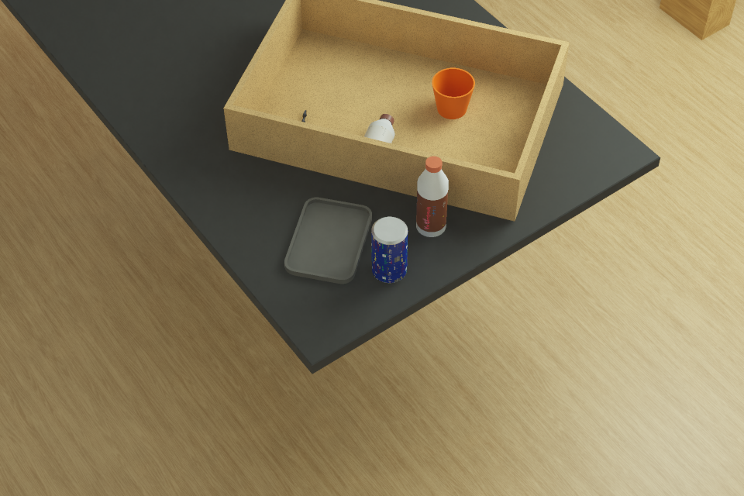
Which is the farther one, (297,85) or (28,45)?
(28,45)

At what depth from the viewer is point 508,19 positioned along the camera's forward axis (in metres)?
3.797

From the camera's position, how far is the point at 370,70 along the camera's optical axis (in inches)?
109.69

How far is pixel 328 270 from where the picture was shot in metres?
2.445

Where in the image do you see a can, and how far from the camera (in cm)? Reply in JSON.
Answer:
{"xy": [389, 249], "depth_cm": 234.7}

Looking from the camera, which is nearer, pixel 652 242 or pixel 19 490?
pixel 19 490

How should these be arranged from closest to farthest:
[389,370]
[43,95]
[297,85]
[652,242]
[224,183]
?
[224,183] → [297,85] → [389,370] → [652,242] → [43,95]

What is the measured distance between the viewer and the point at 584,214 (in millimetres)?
3328

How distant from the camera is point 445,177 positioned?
2405 millimetres

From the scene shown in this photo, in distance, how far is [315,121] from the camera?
2.691m

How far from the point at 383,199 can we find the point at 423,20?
43.0 centimetres

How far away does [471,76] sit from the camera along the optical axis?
266.4 centimetres

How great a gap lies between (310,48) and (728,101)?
1344 mm

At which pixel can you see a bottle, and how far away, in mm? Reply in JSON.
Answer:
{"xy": [432, 199], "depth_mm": 2413}

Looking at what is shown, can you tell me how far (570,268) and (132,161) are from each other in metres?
1.186

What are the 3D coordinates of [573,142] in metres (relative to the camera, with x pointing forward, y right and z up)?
(2.654, 0.411, 0.216)

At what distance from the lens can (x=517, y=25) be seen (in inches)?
148.82

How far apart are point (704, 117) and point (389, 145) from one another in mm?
1380

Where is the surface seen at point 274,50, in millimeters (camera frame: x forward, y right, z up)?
(2723, -204, 413)
